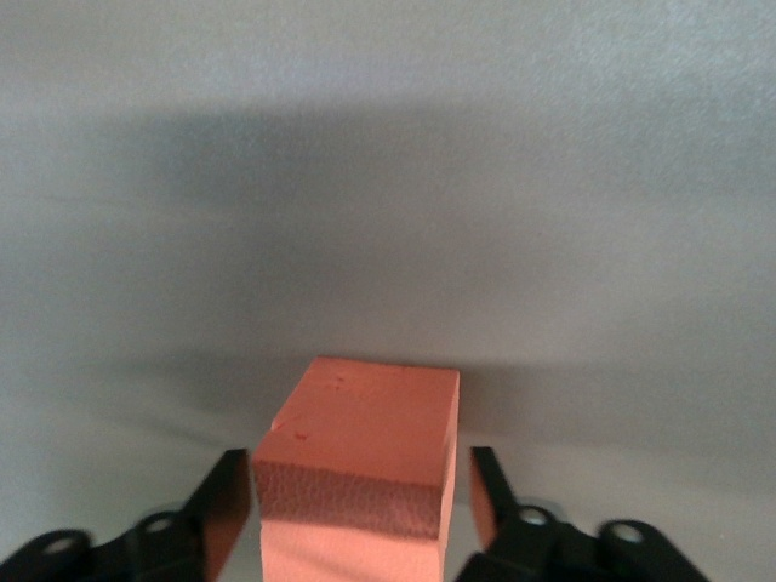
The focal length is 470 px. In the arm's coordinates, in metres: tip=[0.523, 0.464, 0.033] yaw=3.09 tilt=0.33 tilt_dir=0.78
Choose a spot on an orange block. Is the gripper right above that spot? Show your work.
Orange block: pixel (365, 438)
Spot straight below the gripper: (360, 463)
Error right in the image: about 0.007 m
Error up in the image: about 0.022 m
Image right, in the arm's axes = (cos(yaw), sin(yaw)) = (cos(3.09), sin(3.09)) = (-0.999, 0.052)
Image up, in the arm's axes = (-sin(yaw), cos(yaw)) = (-0.052, -0.999)
Move = error right * image right + error up * image up = 0.007 * (-0.999, 0.052) + 0.022 * (-0.052, -0.999) = (-0.008, -0.022) m
Target = tip + move = (0.523, 0.464) + (-0.008, -0.022) = (0.515, 0.442) m
Length of the move = sqrt((-0.008)^2 + (-0.022)^2) = 0.023 m
Lined up (within 0.02 m)? 0.023 >= 0.02, so no
